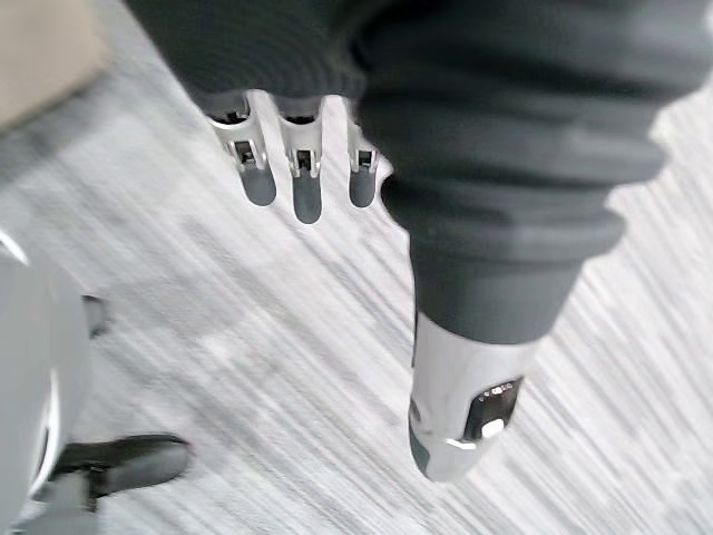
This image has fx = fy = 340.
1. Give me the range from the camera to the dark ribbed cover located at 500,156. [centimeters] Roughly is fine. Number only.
5
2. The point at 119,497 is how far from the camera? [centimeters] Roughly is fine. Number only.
47
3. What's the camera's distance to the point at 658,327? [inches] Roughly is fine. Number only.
40
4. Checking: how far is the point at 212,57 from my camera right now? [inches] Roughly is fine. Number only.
3
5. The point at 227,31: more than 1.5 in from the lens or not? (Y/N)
Y
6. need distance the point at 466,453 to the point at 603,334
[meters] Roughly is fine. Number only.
1.02
